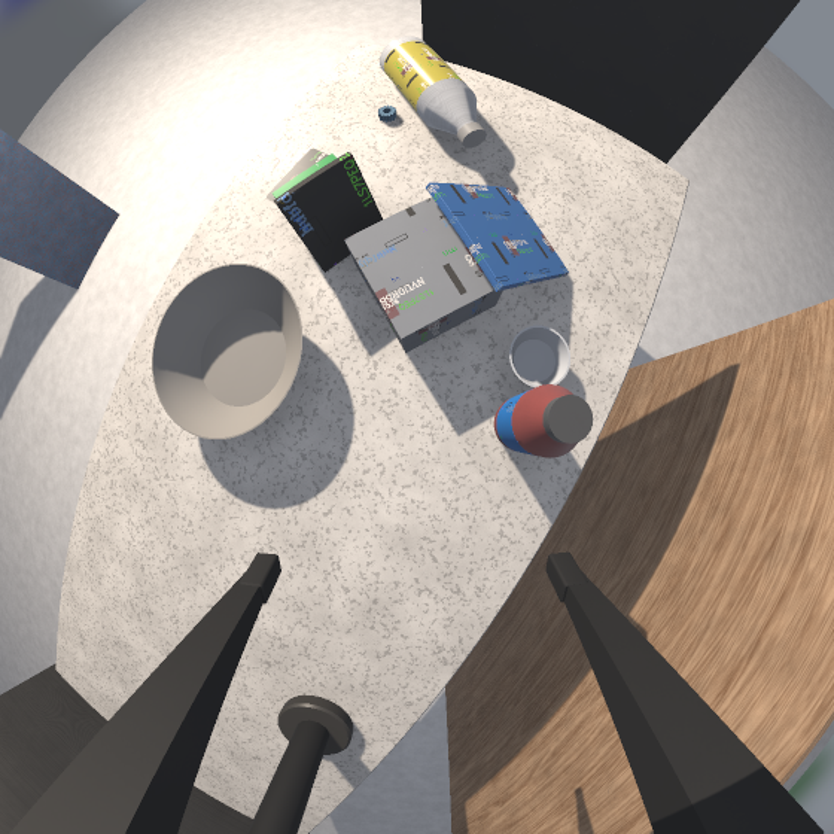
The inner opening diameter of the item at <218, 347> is 16.7 cm.
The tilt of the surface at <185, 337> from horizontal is 53 deg.
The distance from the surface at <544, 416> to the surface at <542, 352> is 14.5 cm.
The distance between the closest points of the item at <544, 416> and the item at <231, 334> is 17.9 cm.
